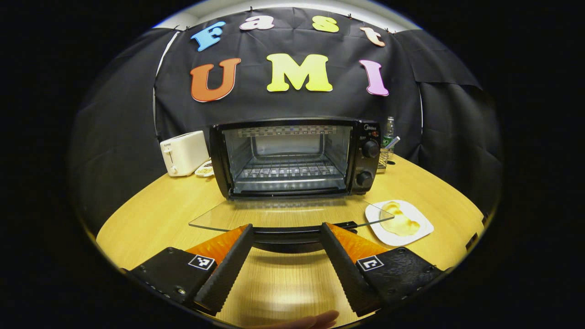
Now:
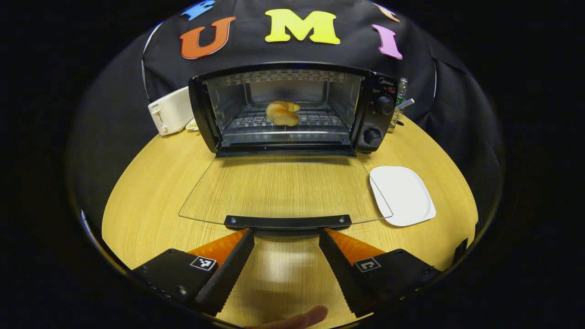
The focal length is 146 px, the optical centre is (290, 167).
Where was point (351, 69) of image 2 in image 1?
[341, 121]
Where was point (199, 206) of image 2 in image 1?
hidden
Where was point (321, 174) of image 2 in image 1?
[323, 215]
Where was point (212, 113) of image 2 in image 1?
[228, 161]
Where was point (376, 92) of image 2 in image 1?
[362, 139]
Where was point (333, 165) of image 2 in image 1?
[332, 207]
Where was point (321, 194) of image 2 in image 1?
hidden
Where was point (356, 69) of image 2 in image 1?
[345, 121]
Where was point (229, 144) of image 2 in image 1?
[240, 191]
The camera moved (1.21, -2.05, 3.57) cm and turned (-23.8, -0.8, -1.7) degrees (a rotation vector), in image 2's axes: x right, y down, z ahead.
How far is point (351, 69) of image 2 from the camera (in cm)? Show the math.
Match in image 1: (341, 121)
Lens distortion: too large to triangulate
Depth ~ 13.7 cm
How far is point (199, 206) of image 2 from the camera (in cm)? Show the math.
Match in image 1: hidden, so can't triangulate
Depth ~ 18.7 cm
